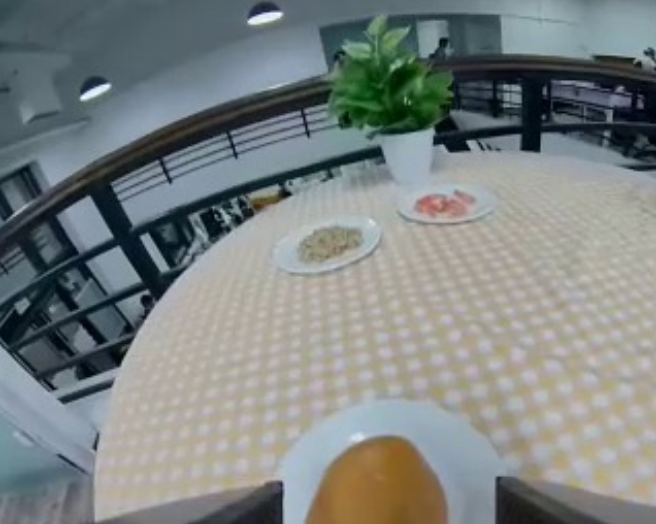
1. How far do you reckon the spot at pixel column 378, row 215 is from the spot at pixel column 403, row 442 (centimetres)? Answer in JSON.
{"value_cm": 40.6}
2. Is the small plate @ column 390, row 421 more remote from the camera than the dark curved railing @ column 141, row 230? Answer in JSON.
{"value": false}
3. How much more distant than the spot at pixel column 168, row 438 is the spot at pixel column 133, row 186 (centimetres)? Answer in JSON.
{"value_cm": 599.3}
